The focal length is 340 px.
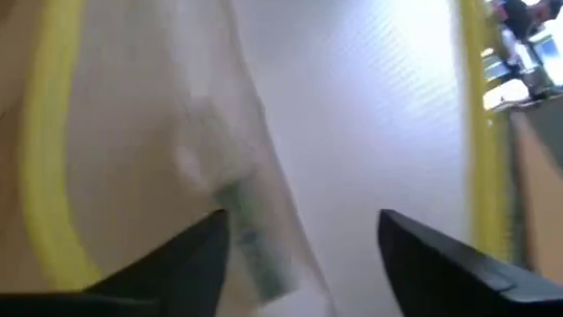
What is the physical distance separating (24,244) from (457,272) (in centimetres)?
18.1

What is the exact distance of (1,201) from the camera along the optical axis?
15.8 cm

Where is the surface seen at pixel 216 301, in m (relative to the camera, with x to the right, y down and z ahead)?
(-0.017, 0.037, 0.086)

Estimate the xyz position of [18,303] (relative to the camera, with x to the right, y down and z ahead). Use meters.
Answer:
(-0.027, 0.015, 0.034)

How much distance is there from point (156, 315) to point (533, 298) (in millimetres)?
61

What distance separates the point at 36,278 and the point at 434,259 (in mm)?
172

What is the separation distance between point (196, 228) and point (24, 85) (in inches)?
6.56

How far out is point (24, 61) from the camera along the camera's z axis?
192mm

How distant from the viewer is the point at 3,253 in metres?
0.150

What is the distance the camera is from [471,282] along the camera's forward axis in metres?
0.063

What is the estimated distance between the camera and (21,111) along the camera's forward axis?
17.8 centimetres

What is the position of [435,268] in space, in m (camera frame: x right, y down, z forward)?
(0.034, 0.024, 0.074)

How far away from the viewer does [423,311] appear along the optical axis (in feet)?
0.261

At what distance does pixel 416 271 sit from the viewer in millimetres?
82

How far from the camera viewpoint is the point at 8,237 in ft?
0.504

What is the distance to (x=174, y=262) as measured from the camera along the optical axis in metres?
0.068

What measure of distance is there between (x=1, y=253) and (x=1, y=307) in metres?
0.155

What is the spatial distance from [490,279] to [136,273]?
6.6 cm
